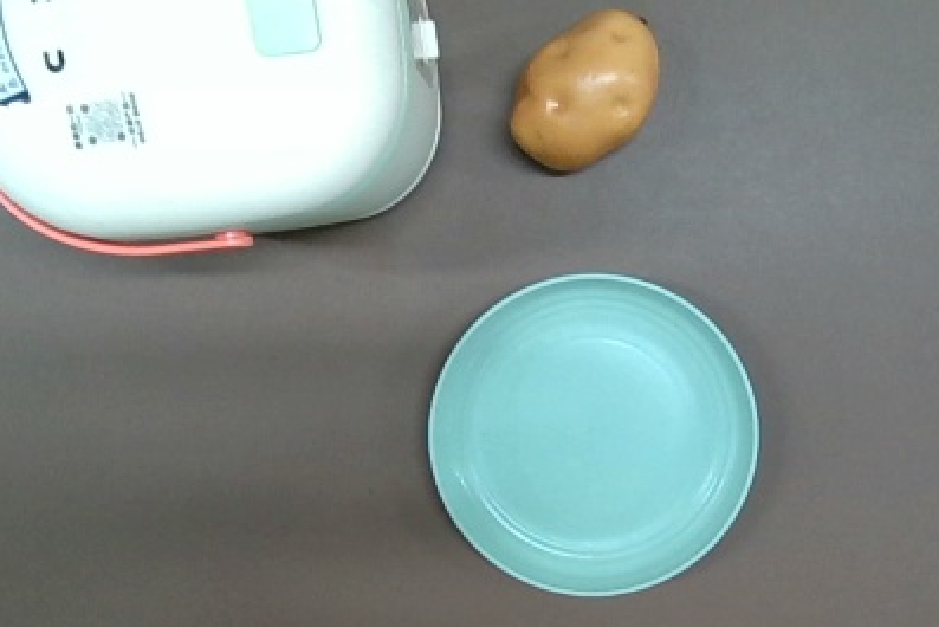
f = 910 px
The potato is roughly 8.9 cm across.
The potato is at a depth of 47.9 cm.
